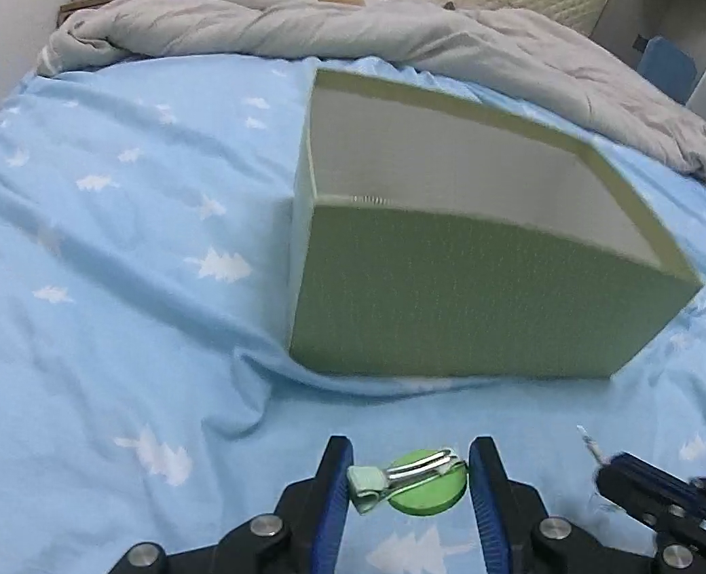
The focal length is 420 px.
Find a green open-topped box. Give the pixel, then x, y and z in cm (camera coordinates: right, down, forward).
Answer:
[482, 296], at (6.1, 0.4, 19.0)

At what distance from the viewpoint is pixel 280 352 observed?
0.20m

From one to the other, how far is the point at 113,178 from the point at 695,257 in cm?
69.1

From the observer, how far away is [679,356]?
28.7cm

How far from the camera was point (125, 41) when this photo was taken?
0.51 meters

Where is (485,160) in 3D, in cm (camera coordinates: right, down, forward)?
(10.7, -10.8, 32.7)

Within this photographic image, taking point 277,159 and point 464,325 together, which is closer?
point 464,325

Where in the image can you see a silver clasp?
(414, 479)

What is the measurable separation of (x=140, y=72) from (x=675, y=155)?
3.588 ft

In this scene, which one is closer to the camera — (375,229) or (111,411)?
(375,229)

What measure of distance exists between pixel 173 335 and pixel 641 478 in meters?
0.26

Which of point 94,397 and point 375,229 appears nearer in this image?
point 375,229

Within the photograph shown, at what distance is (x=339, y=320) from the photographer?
19.1cm

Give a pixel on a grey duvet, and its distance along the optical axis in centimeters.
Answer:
[387,31], 61.9 centimeters

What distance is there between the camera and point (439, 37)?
645 mm

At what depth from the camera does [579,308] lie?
7.99 inches

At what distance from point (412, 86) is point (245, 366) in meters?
0.22

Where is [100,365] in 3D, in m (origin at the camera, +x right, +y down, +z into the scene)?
(-0.143, 0.038, 0.200)

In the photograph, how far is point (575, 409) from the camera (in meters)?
0.24

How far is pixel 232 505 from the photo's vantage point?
0.15m
